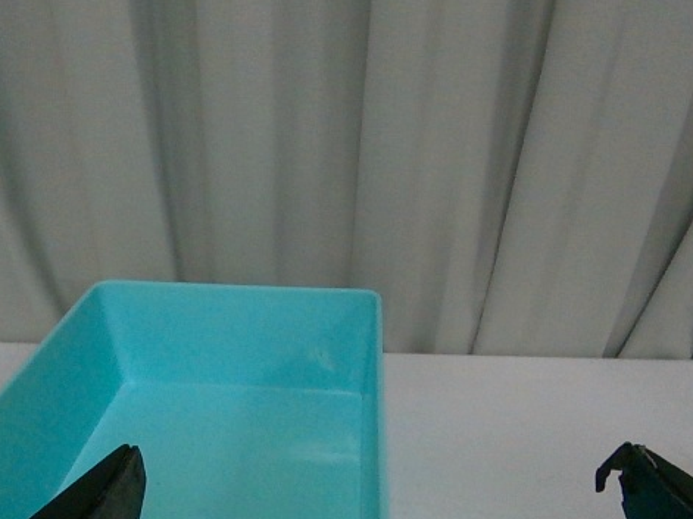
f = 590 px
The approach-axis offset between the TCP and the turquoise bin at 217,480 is 24 centimeters.
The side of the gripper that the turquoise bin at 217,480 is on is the left.
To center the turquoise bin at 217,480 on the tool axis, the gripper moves 8 centimeters to the left and 25 centimeters down.
